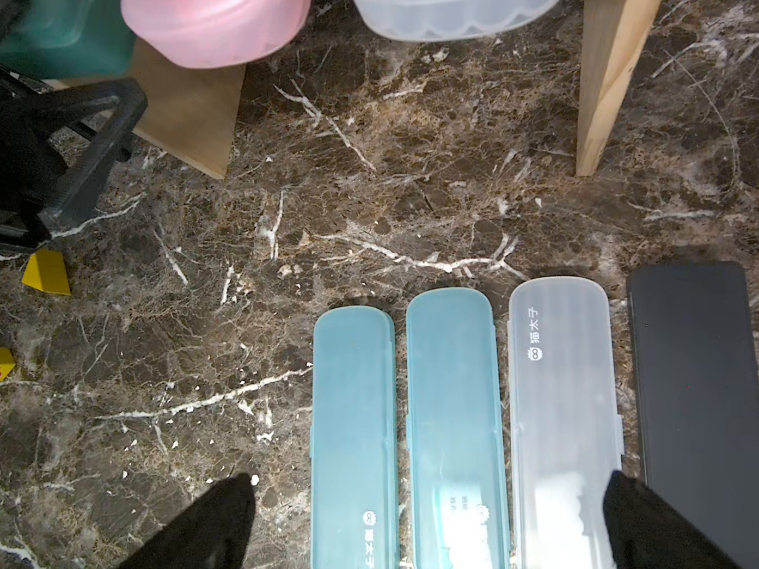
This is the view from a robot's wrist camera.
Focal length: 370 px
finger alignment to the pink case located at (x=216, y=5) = Left: 71 mm, then up: 111 mm
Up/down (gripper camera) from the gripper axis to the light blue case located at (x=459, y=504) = Down
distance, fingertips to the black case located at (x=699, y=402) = 244 mm
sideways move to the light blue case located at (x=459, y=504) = Right: 27 mm
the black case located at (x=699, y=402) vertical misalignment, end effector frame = Down: 91 mm
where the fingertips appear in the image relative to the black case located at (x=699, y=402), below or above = Below
